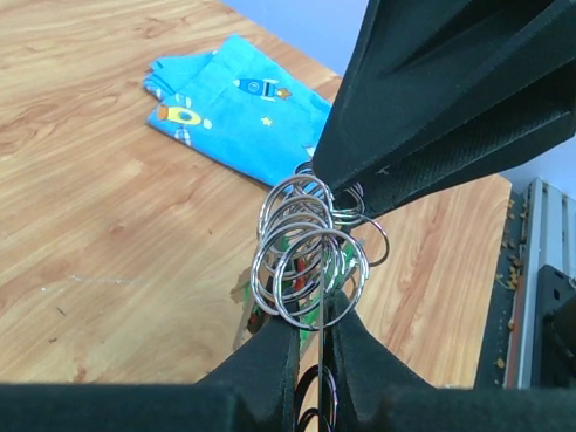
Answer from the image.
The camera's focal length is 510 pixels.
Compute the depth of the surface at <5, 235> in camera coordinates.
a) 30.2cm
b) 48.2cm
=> a)
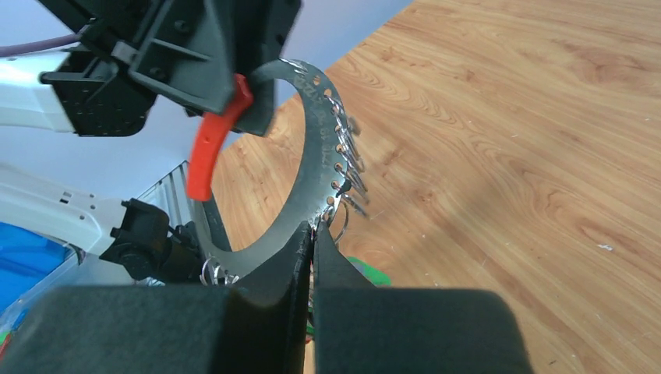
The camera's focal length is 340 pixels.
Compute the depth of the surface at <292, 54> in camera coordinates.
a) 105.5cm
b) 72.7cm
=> b)
